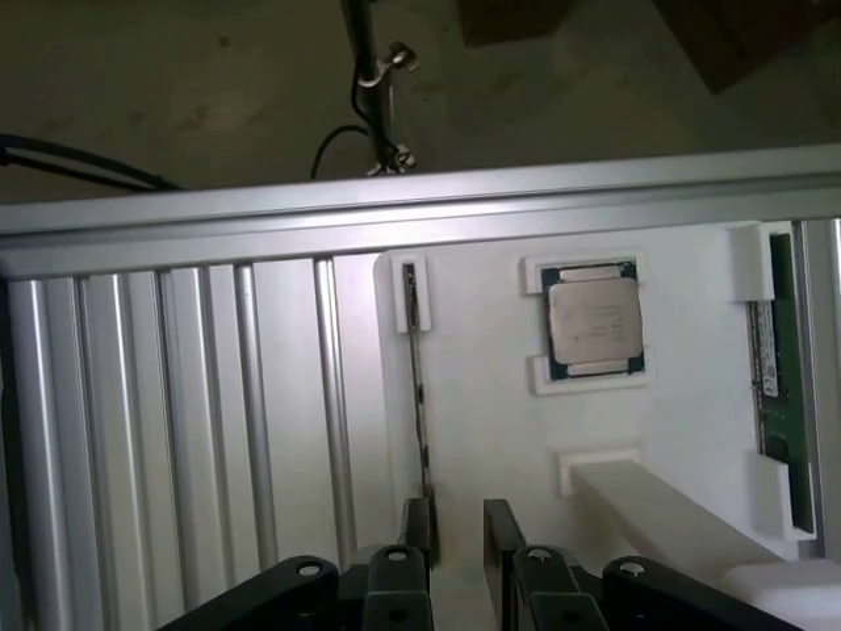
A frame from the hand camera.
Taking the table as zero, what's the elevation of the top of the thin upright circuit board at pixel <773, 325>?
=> It reaches 3.5 cm.
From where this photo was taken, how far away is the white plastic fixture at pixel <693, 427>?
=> 25.1 cm or so.
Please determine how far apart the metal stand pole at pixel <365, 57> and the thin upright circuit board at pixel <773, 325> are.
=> My estimate is 32.8 cm.
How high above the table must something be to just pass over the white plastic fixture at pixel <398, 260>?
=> It reaches 3.2 cm.
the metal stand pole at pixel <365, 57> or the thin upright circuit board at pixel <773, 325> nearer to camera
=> The thin upright circuit board is closest.
